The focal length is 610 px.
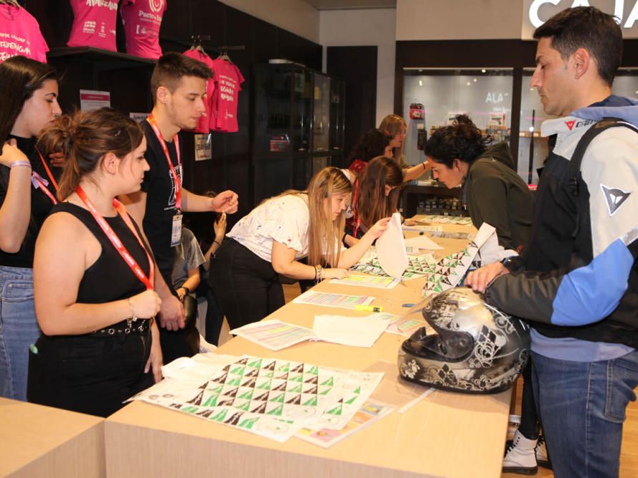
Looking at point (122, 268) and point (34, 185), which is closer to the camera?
point (122, 268)

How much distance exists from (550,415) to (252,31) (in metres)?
5.46

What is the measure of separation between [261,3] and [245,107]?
49.9 inches

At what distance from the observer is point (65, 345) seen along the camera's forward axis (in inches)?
70.6

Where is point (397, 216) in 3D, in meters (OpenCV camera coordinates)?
(0.38, -0.11, 2.95)

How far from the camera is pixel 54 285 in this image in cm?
170

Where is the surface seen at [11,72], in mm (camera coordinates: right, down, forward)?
(-1113, -606, 2228)

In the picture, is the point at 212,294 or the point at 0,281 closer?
the point at 0,281

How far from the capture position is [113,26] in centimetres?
357

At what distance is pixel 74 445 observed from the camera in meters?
1.44

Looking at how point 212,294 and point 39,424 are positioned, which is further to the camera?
point 212,294

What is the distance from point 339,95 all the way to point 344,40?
3.03ft

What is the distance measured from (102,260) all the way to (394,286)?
1.51 metres

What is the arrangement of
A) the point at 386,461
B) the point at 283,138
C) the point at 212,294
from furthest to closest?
the point at 283,138, the point at 212,294, the point at 386,461

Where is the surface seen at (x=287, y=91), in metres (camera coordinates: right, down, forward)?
(-0.33, -1.54, 6.33)

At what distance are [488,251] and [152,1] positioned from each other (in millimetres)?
2974

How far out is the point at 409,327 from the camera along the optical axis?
7.22ft

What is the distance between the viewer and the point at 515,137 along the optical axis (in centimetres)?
663

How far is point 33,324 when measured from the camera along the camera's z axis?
2180 mm

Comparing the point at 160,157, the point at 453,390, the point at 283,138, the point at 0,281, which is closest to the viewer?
the point at 453,390

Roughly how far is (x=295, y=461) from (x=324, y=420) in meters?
0.16

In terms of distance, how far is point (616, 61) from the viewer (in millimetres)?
1554

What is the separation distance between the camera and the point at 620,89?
6427 millimetres
